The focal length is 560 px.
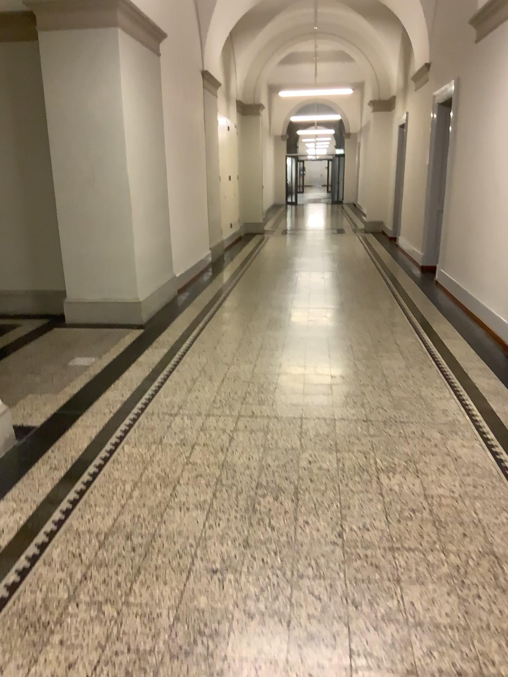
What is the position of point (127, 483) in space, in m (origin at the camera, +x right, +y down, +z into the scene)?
(-0.63, 0.76, 2.81)

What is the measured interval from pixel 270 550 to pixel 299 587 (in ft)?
0.78

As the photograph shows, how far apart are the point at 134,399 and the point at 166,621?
203 centimetres

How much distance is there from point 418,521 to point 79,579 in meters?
1.43

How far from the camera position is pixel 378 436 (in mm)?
3250

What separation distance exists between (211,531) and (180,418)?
1.19 meters

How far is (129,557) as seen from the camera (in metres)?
2.28

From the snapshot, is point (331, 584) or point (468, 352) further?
point (468, 352)

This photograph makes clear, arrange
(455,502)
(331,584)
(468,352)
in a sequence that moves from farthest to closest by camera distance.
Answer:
(468,352)
(455,502)
(331,584)

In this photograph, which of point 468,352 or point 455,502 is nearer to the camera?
point 455,502

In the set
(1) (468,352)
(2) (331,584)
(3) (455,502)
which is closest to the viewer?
(2) (331,584)

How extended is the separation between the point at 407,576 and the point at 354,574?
7.9 inches

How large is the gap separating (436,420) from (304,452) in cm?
91

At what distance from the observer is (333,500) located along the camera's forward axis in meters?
2.64

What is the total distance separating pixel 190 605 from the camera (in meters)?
2.02

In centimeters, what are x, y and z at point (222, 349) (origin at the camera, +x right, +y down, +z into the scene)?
(-27, 16, 488)

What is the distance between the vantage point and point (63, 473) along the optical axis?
115 inches

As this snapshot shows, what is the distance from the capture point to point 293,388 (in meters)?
3.99

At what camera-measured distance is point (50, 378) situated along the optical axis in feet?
14.0

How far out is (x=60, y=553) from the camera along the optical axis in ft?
7.59

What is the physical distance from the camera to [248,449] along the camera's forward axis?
3.14 m

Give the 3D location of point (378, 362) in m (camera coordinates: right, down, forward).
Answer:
(0.99, 0.25, 4.47)
